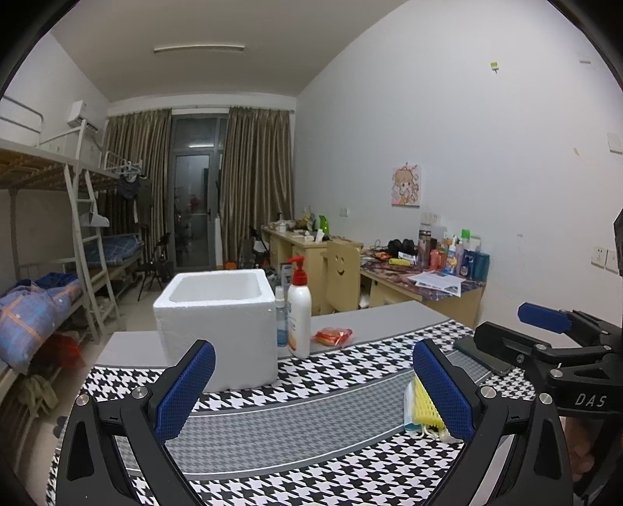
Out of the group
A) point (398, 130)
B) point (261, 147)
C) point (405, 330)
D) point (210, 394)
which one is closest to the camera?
point (210, 394)

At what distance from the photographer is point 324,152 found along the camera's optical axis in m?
2.754

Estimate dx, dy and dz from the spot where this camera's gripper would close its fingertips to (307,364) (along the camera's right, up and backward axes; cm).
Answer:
(-1.0, -14.4, -30.7)

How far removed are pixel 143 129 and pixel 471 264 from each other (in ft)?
14.589

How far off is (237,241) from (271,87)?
2.690 m

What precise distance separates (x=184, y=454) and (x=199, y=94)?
4.462 metres

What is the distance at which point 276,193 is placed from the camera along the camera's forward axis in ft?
12.402

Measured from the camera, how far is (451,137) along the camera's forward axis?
1149 millimetres

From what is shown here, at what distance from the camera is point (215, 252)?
3.736 metres

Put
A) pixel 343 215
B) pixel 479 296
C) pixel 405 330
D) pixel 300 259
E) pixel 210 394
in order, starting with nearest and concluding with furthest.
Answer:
pixel 210 394
pixel 300 259
pixel 405 330
pixel 479 296
pixel 343 215

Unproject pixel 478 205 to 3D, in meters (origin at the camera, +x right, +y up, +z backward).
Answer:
(0.924, 0.370, -1.077)

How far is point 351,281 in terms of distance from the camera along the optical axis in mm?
1298

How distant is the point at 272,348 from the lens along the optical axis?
345 mm

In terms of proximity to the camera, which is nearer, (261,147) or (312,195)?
(312,195)

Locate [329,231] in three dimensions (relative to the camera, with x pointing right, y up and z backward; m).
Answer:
(0.194, 0.470, -2.773)

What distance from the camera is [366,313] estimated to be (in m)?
0.678

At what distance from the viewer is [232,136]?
3250 mm

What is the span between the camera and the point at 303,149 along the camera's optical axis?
335.2cm

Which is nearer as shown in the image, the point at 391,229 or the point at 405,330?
the point at 405,330

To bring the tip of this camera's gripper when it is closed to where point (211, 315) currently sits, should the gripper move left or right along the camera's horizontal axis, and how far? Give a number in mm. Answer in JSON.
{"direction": "left", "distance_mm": 137}

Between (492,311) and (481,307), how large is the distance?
0.261 feet

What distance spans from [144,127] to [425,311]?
14.134 ft

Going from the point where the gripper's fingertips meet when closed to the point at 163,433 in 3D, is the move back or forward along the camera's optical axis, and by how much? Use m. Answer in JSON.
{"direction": "back", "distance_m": 0.075}

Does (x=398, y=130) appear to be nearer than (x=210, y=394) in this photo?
No

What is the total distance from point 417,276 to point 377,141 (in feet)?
4.509

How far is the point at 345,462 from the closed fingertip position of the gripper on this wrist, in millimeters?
228

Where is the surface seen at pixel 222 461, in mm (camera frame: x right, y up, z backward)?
(-112, -235, -212)
